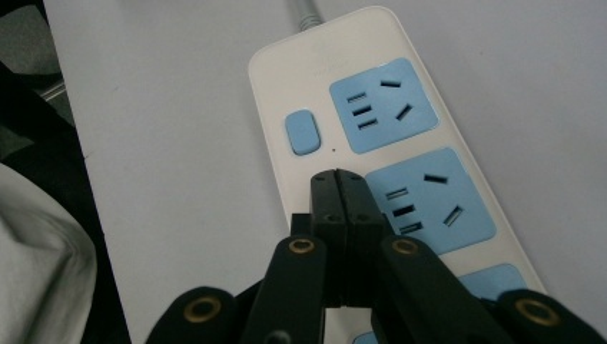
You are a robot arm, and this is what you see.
Operator: please estimate depth for the point at column 68, row 75
Use centimetres. Reply in plain English.
Robot: Around 21.0 cm.
Operator: If you stretched a string from the point at column 431, row 294 straight to the point at column 209, row 65, how long would it be, in centimetres? Reply in plain English.
Robot: Close to 17.6 cm.
Operator: Distance between the point at column 68, row 75 and the point at column 567, row 217 please
Use centimetres. Reply in plain English.
Robot: Roughly 29.0 cm in a straight line.
Operator: Measured from the camera, is the point at column 431, row 294 farther than the point at column 165, row 145? Yes or no?
Robot: no
Operator: What's the camera depth reading for the point at column 40, row 43, in centimetres? Reply in plain English.
Robot: Approximately 136.8 cm.
Operator: Check whether the distance from the camera to the point at column 59, row 241 is below 10 cm. Yes or no?
Robot: no
Operator: how far away is the point at column 209, row 65 from the camera in this shot
Use centimetres. Reply in plain English.
Robot: The camera is 18.6 cm from the point at column 209, row 65.
Operator: Quick one: depth of the point at column 567, row 217, in centimetres? Reply in plain English.
Robot: Roughly 12.1 cm from the viewpoint.
